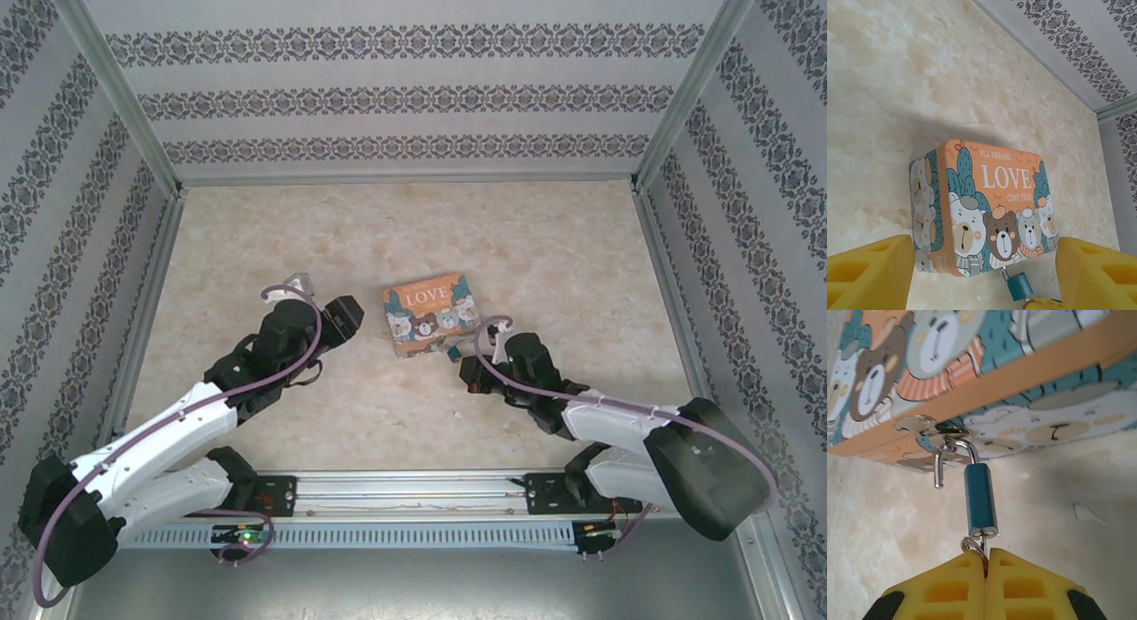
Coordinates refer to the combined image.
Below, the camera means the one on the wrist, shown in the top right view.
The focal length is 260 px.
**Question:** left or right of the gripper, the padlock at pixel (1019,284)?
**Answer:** Right.

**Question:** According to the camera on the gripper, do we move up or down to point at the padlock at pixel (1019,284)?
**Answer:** Down.

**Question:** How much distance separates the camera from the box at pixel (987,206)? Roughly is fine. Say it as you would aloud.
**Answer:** Twenty-six centimetres.

